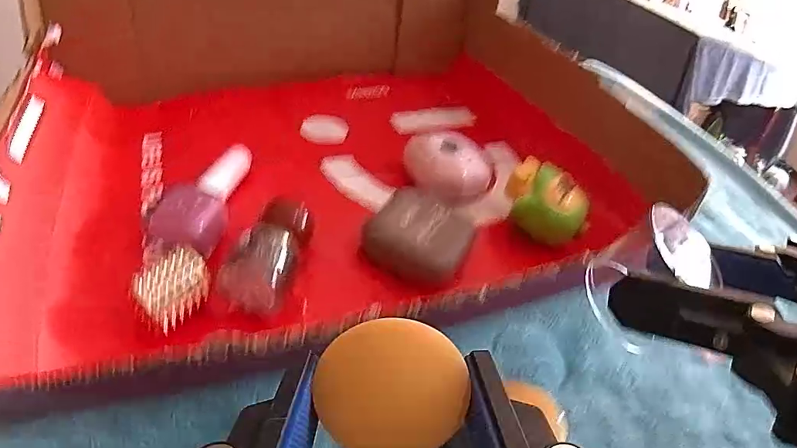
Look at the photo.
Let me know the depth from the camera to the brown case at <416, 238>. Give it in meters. It's about 0.217 meters away.
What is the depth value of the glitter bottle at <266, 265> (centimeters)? 18.6 centimeters, roughly.
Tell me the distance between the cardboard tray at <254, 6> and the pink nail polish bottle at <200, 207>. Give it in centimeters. Straight line: 18.5 centimeters.
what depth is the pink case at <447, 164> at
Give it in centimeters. Somewhere near 26.0 centimeters.
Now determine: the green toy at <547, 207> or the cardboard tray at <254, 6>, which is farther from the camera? It's the cardboard tray.
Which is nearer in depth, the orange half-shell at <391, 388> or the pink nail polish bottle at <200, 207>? The orange half-shell, by the look of it.
